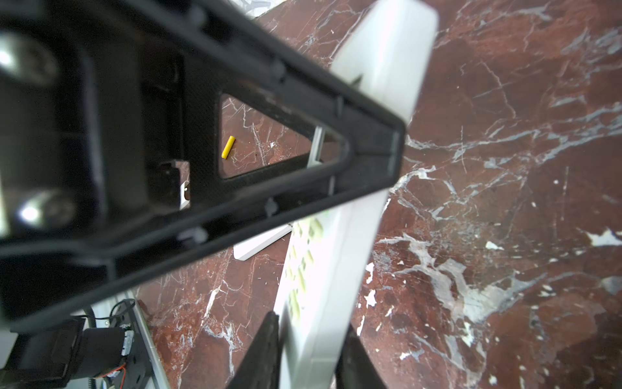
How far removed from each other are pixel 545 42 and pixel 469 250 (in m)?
0.17

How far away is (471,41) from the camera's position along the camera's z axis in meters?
0.21

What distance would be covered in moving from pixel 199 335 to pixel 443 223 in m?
0.32

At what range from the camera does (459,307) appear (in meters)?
0.15

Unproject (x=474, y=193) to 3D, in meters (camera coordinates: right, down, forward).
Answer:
(0.132, -0.002, 0.169)

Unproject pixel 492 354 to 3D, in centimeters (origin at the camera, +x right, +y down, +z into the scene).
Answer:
(11.7, 9.1, 13.5)

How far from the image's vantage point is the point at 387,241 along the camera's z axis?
0.19m

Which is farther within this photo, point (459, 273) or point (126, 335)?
point (126, 335)

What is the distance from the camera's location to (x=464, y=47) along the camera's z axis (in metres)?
0.22

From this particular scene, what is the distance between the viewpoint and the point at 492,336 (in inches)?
5.39

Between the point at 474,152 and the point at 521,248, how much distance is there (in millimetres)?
74

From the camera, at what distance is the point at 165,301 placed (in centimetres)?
37.1

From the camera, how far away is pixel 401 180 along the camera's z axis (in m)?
0.21

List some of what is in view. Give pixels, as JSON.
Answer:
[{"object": "small yellow cylinder", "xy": [229, 147]}]

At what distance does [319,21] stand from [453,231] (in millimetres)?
406

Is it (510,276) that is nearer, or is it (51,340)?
(510,276)

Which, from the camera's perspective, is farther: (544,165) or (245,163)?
(245,163)

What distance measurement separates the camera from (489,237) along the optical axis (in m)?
0.15
